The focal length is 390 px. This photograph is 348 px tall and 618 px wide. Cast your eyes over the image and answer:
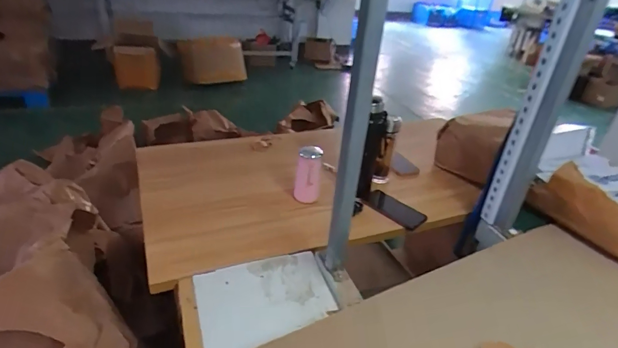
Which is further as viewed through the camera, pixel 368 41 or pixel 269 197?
pixel 269 197

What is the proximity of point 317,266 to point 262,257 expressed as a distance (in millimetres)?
128

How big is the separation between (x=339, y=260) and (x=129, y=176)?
1133 mm

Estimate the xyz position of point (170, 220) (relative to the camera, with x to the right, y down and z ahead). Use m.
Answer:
(-0.337, 0.114, 0.946)

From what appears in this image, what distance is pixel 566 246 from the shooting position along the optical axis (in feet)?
2.895

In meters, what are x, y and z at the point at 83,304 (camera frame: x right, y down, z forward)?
(-0.468, 0.269, 0.804)

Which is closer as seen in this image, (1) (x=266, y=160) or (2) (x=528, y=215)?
(2) (x=528, y=215)

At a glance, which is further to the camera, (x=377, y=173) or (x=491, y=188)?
(x=377, y=173)

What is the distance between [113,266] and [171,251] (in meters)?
0.429

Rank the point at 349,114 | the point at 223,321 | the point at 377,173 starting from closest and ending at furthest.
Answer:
1. the point at 349,114
2. the point at 223,321
3. the point at 377,173

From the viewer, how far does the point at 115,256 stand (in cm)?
118.4

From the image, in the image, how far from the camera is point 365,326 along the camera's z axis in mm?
645

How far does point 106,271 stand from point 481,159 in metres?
1.179

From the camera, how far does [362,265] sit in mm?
1490

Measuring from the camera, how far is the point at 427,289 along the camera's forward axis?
718mm

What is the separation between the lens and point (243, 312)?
73.7 centimetres

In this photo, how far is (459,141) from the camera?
3.837 feet

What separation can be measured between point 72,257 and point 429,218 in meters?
0.865

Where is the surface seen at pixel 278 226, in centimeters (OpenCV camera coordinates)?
(-7.4, 12.8, 94.1)

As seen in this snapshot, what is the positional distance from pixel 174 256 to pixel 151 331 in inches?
14.17

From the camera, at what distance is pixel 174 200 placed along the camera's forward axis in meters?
1.014

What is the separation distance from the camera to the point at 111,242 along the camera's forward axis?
1.221 meters

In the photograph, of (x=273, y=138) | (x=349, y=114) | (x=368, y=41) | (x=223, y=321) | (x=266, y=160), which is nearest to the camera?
(x=368, y=41)
